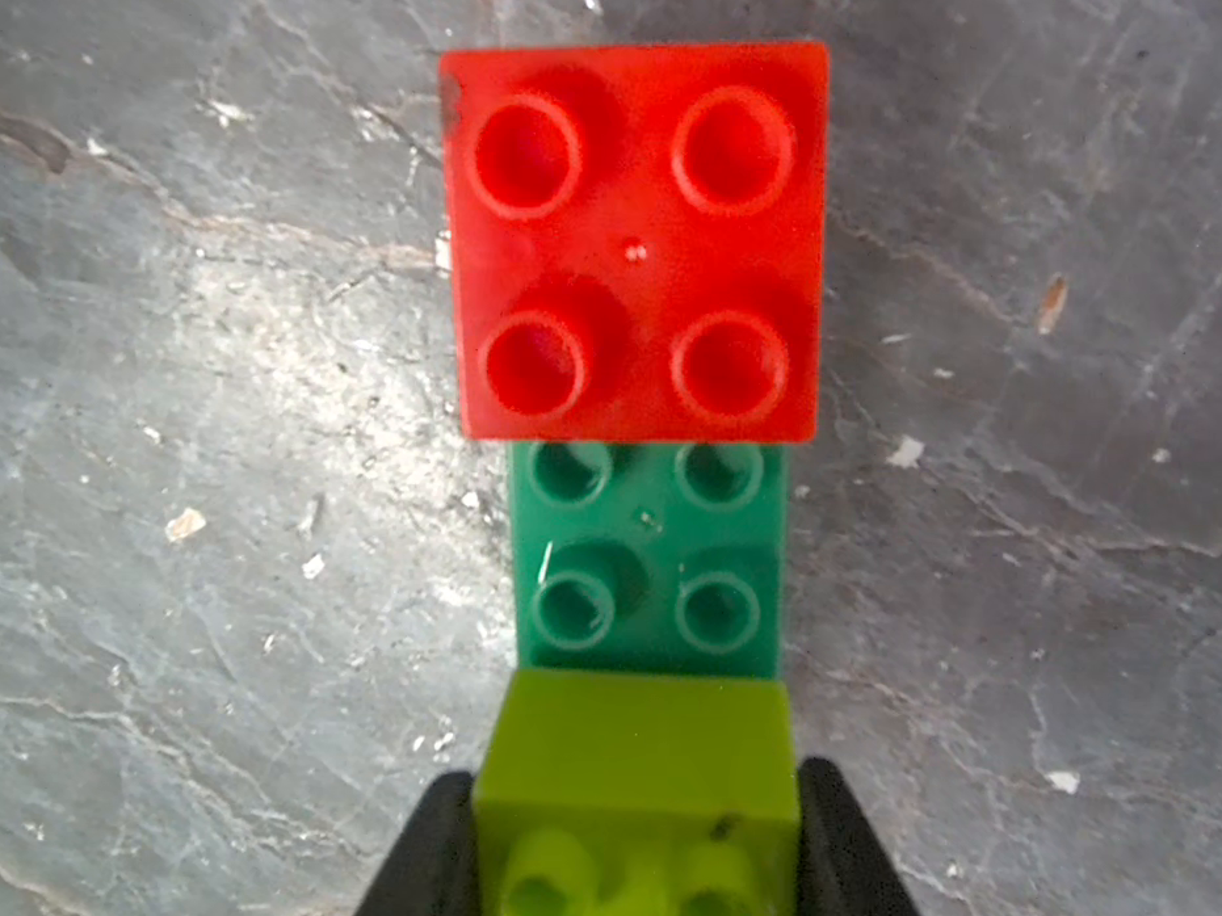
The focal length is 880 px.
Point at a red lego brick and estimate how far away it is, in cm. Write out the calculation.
Position in the image: (633, 162)
Endpoints: (453, 252), (823, 241)
Apparent span = √((823 - 453)² + (252 - 241)²) = 370 px
Actual span ≈ 3.0 cm
Depth = focal length · actual span / apparent span = 880 · 3.0 / 370 = 7.1 cm
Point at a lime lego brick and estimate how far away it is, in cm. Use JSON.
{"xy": [641, 818], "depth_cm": 8.3}
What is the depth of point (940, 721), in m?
0.13
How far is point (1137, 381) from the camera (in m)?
0.11
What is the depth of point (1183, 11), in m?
0.10
